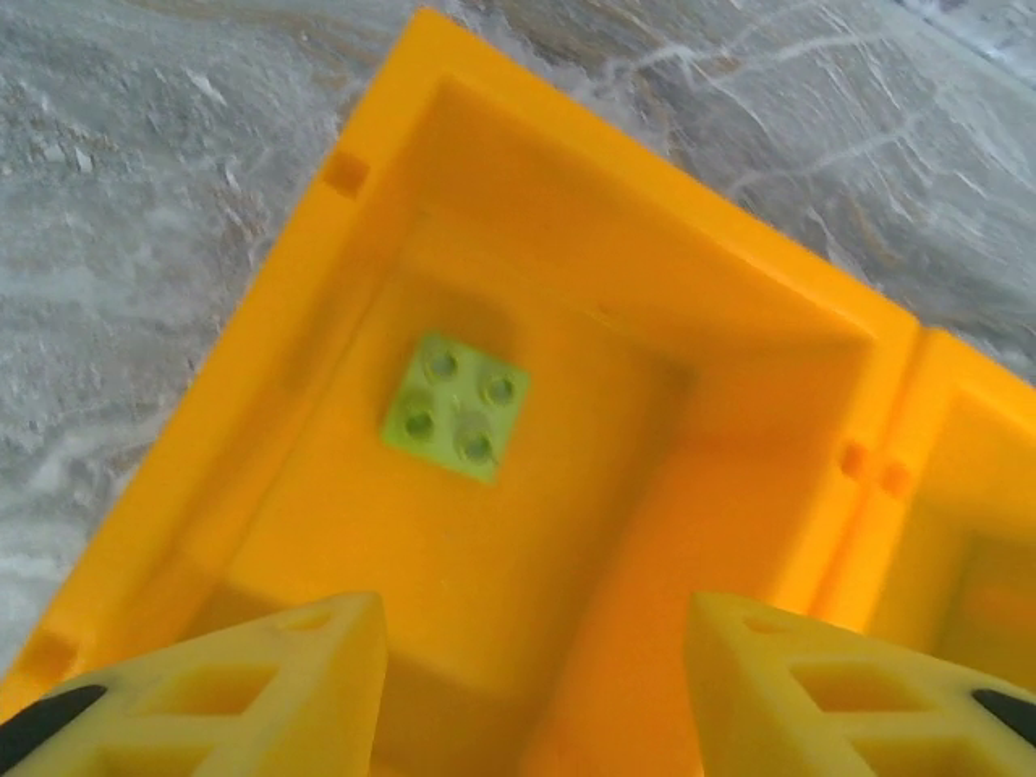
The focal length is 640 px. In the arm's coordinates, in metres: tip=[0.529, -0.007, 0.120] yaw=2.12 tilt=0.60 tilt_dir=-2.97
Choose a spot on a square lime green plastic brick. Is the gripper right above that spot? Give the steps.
Square lime green plastic brick: pixel (457, 403)
Going straight down, the gripper lands at: (456, 546)
Gap right in the image ≈ -0.002 m
Gap up in the image ≈ 0.040 m
Image right, in the arm's axes = (cos(yaw), sin(yaw)) = (cos(2.12), sin(2.12)) = (-0.522, 0.853)
Image up, in the arm's axes = (-sin(yaw), cos(yaw)) = (-0.853, -0.522)
Move = gap right × image right + gap up × image up = -0.002 × (-0.522, 0.853) + 0.040 × (-0.853, -0.522) = (-0.033, -0.023) m
New position = tip + move = (0.529, -0.007) + (-0.033, -0.023) = (0.496, -0.030) m
Length of the move = √((-0.033)² + (-0.023)²) = 0.040 m
Lined up (within 0.02 m)? 0.040 ≥ 0.02, so no
